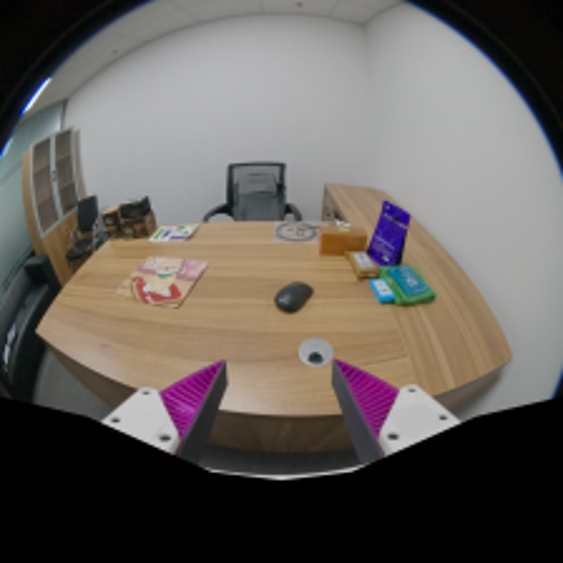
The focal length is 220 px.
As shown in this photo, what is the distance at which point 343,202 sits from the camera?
1138mm

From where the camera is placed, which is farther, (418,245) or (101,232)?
(101,232)

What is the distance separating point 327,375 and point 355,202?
106.2cm

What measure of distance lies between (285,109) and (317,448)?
87.24 inches

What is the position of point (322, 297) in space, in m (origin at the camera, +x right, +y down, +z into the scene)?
(0.104, 0.043, 0.548)

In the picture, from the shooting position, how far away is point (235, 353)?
0.42 metres

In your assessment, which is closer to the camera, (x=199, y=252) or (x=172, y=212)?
(x=199, y=252)

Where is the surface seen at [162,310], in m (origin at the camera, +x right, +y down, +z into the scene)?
(-0.303, 0.075, 0.496)

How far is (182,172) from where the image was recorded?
5.674ft

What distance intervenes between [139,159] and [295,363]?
231.6cm

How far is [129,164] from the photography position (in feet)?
5.24

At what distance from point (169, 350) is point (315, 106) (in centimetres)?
194.5

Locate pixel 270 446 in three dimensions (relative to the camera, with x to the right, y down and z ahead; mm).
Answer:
(-43, 604, 631)

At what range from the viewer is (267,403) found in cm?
33.4

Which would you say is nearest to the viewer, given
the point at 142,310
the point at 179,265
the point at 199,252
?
the point at 142,310

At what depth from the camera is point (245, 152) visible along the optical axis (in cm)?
165.5

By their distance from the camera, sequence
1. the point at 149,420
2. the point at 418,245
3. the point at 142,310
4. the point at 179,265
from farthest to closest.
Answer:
the point at 418,245, the point at 179,265, the point at 142,310, the point at 149,420

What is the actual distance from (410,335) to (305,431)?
13.31 inches

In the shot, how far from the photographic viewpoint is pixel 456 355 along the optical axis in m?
0.38

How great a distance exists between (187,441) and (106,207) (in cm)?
284.7

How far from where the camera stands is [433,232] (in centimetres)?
89.7

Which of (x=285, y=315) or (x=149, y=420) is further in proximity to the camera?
(x=285, y=315)

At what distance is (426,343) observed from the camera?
42.1 centimetres
